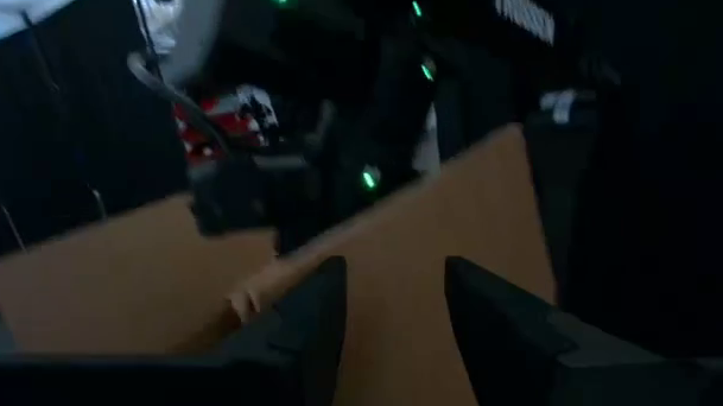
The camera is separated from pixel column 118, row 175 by 168.3 centimeters.
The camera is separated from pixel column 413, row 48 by 16.8 centimeters.
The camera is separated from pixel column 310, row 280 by 8.5 centimeters.
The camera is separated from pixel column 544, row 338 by 6.2 centimeters.
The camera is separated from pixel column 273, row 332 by 6.2 centimeters.
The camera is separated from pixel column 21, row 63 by 172.8 centimeters.
